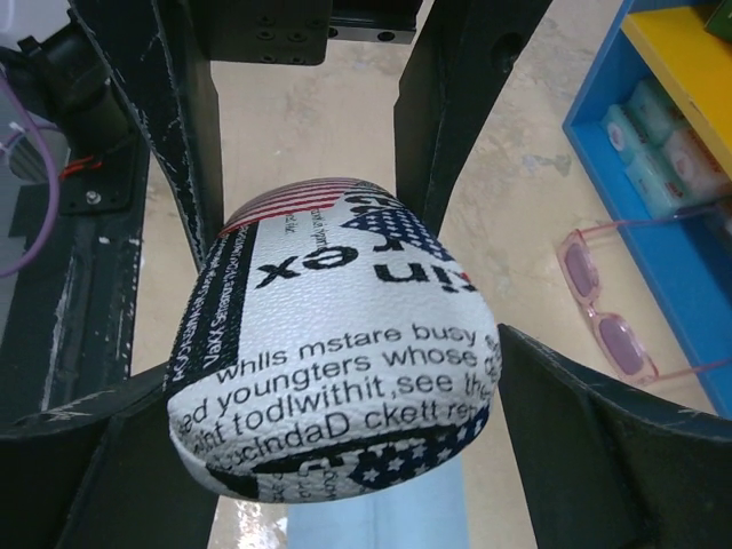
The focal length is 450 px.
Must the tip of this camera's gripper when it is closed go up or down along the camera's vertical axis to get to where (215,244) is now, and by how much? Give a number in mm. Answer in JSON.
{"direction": "up", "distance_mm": 28}

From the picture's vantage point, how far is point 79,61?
1.285 feet

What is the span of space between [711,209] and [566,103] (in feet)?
0.684

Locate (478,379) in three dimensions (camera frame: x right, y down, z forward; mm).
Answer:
(16, 15, 70)

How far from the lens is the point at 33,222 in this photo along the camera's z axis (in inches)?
17.62

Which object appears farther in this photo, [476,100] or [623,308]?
[623,308]

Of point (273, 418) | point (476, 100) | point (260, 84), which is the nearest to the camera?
point (273, 418)

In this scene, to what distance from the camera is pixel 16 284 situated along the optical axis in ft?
1.364

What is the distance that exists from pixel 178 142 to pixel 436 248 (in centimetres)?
7.1

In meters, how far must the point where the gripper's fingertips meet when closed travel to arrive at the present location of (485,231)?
0.335

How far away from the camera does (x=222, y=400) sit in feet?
0.218

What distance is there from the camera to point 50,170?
1.425ft

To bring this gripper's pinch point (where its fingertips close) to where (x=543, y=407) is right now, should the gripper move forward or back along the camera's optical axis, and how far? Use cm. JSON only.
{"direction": "back", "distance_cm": 4.3}

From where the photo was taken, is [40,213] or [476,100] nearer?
[476,100]

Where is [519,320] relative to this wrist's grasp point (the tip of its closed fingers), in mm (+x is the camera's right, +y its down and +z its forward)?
(134, 18, 263)

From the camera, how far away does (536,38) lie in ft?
1.977

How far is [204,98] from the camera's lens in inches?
4.75

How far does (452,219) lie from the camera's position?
464 mm

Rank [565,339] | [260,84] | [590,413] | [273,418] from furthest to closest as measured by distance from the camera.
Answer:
[260,84] → [565,339] → [590,413] → [273,418]

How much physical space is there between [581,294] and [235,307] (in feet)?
1.293

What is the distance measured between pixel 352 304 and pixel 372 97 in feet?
1.710

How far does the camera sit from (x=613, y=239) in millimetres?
454

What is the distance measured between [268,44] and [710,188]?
438 mm

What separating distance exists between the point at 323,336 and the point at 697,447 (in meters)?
0.053

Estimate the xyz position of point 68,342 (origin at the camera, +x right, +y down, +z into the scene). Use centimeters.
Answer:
(-27.1, 5.4, 39.3)

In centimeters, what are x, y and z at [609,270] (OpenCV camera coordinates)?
(22.9, -1.1, 43.7)

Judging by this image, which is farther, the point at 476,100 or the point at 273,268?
the point at 476,100
